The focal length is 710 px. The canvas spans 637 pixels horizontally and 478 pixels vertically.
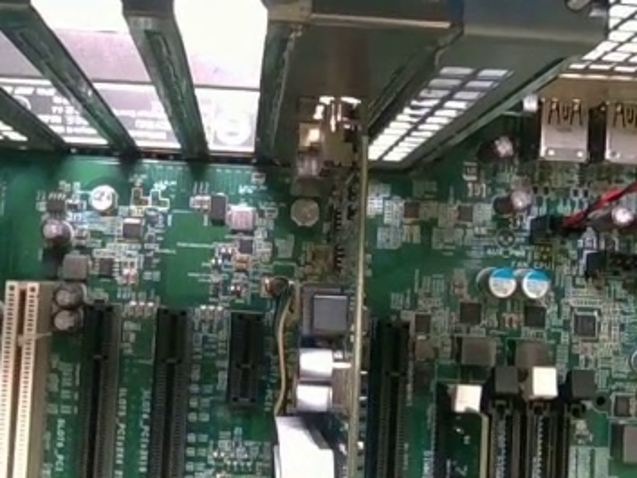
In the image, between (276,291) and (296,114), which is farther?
(276,291)

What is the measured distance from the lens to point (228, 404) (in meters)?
0.201

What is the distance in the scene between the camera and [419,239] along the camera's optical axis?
21.1cm

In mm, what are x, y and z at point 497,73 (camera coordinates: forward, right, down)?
(119, 29, -27)

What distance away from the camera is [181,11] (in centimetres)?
10.2

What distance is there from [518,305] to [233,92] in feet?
0.337

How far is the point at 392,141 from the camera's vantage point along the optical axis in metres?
0.173

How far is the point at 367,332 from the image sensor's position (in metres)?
0.205

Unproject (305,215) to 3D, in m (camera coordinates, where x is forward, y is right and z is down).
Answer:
(0.207, -0.004, -0.007)

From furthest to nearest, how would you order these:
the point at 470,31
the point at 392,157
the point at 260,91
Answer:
the point at 392,157 > the point at 260,91 > the point at 470,31

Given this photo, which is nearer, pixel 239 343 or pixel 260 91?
pixel 260 91

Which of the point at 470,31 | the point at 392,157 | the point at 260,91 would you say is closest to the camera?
the point at 470,31

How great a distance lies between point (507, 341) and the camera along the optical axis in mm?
211

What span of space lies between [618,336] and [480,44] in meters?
0.138

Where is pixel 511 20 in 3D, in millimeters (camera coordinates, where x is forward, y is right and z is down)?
(102, 27, -30)

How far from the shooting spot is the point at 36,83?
0.470 feet

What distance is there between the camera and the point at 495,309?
21.2cm

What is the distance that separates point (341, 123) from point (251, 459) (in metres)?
0.103

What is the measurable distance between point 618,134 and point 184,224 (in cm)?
12.2

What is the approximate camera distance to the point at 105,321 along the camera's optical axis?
0.640 ft

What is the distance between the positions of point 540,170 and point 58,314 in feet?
0.472

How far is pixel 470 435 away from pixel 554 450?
24mm

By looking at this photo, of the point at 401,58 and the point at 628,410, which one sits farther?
the point at 628,410
